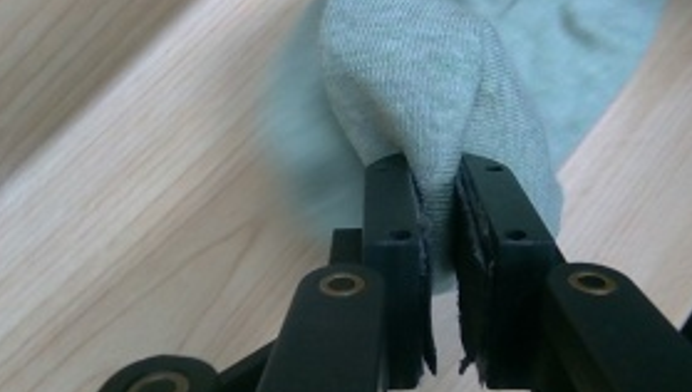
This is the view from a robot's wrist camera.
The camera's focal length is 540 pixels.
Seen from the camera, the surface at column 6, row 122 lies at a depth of 13.0 centimeters.
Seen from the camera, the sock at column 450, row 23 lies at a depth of 12.3 centimeters.
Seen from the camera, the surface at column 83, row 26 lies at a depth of 13.4 centimeters.
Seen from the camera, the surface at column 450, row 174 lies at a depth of 10.9 centimeters.
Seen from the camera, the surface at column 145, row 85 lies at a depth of 13.6 centimeters.
